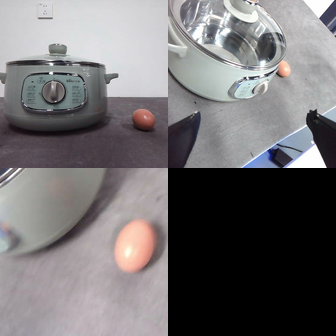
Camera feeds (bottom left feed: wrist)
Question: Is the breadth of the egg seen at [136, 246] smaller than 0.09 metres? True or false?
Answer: true

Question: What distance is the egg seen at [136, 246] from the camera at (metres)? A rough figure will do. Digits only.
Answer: 0.31

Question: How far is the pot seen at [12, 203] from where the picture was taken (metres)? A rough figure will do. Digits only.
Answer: 0.29

